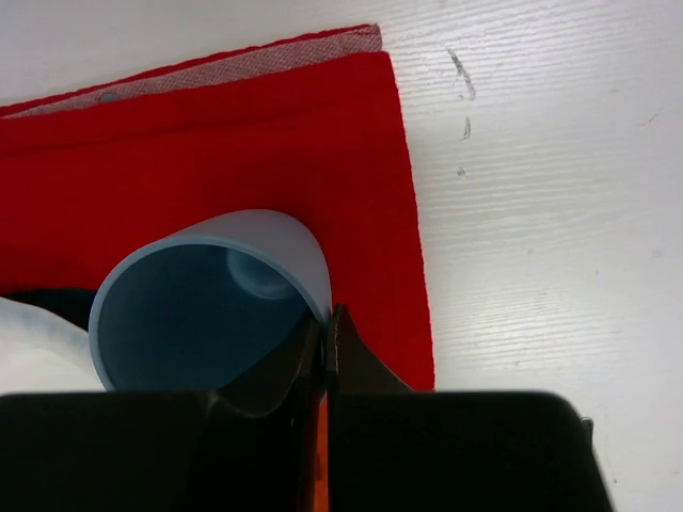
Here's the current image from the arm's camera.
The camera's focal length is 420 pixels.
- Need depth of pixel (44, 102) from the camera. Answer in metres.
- About 0.234 metres.
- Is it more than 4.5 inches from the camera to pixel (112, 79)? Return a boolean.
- True
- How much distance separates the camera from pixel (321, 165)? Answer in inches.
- About 9.0 inches.
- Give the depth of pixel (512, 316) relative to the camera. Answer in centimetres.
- About 25.4 centimetres.
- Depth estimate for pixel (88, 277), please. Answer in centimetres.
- About 26.2 centimetres.
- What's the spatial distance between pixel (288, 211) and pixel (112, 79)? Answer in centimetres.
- About 12.2 centimetres.
